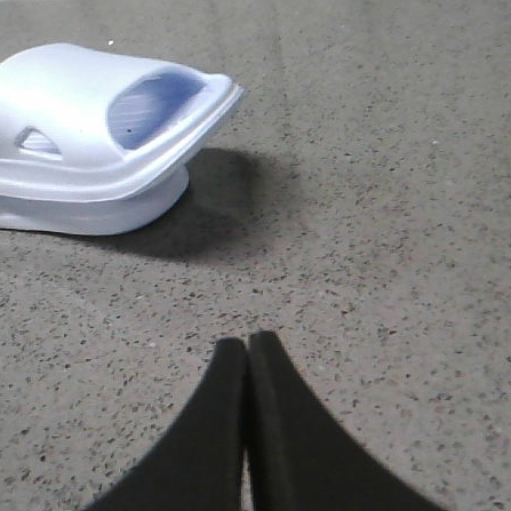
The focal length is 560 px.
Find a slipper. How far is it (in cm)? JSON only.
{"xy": [73, 138], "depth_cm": 25.2}
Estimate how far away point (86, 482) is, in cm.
21.4
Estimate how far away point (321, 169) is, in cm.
33.6
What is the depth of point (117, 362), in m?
0.25
